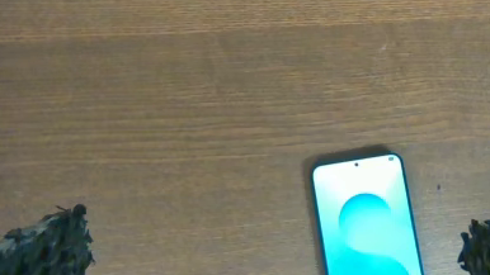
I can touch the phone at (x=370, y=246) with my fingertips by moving 6.6 centimetres right, 17.5 centimetres down and 16.4 centimetres forward.
